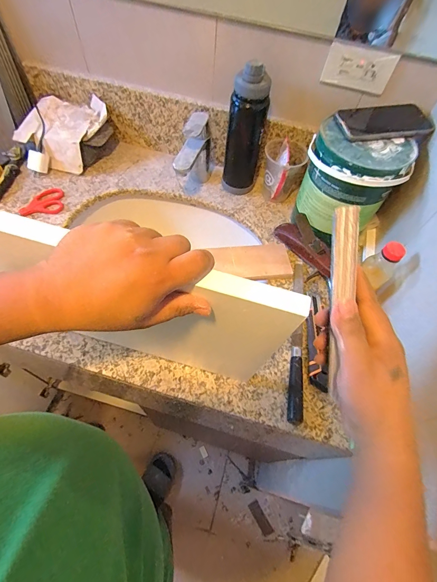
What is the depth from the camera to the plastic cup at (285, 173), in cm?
70.4
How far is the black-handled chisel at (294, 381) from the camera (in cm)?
53.1
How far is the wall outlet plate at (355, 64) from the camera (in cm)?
55.6
